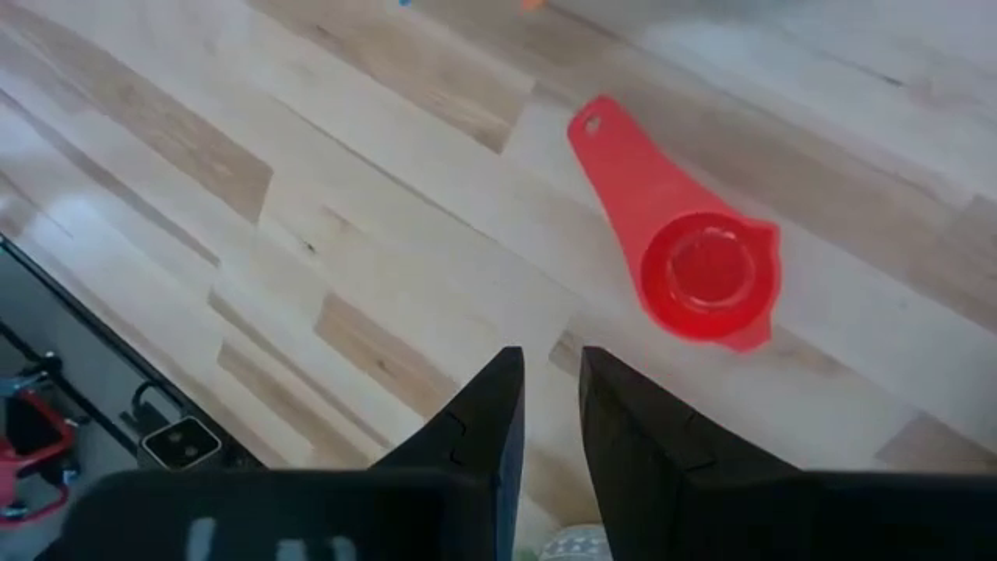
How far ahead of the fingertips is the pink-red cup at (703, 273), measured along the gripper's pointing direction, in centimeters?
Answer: 13.7
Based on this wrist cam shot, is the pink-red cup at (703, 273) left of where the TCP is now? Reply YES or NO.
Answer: NO
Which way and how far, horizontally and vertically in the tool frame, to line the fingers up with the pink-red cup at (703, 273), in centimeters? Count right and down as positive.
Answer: [8.5, 2.6]
